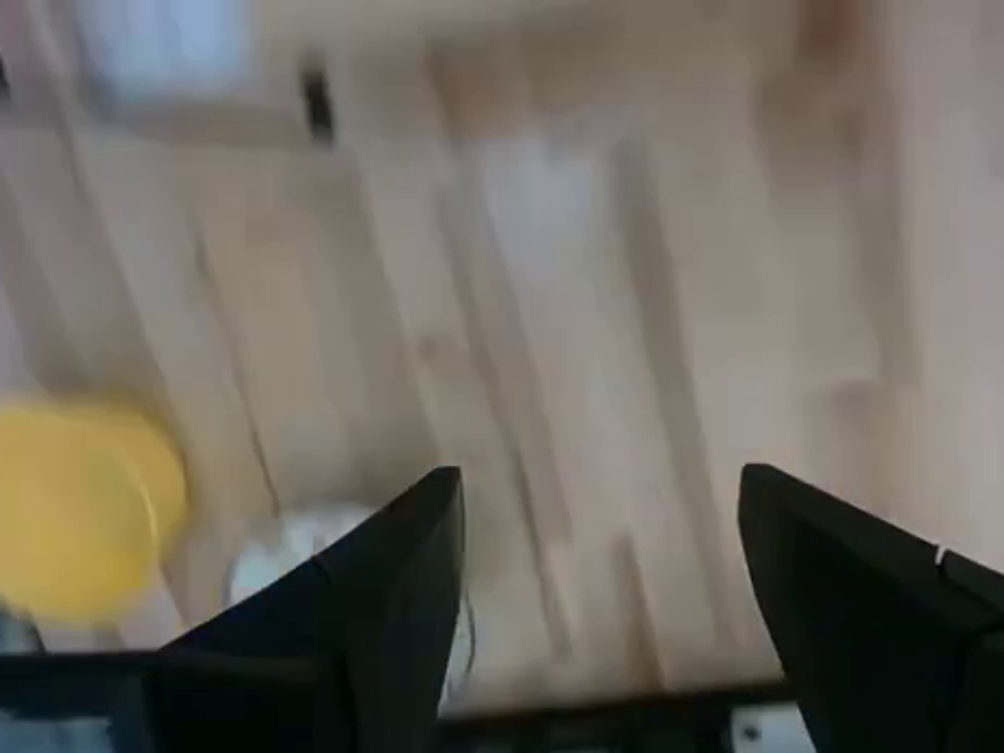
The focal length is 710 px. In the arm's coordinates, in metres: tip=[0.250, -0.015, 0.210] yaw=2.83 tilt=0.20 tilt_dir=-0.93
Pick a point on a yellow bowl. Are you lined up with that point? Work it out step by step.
Yellow bowl: at (57, 503)
Going straight down, the gripper lands at: (653, 310)
Gap right in the image ≈ -0.308 m
Gap up in the image ≈ -0.107 m
Image right, in the arm's axes = (cos(yaw), sin(yaw)) = (cos(2.83), sin(2.83)) = (-0.952, 0.307)
Image up, in the arm's axes = (-sin(yaw), cos(yaw)) = (-0.307, -0.952)
Move = gap right · image right + gap up · image up = -0.308 · (-0.952, 0.307) + (-0.107) · (-0.307, -0.952) = (0.326, 0.007) m
New position = tip + move = (0.250, -0.015) + (0.326, 0.007) = (0.576, -0.008) m
Length of the move = √(0.326² + 0.007²) = 0.326 m
Lined up (within 0.02 m)? 0.326 ≥ 0.02, so no
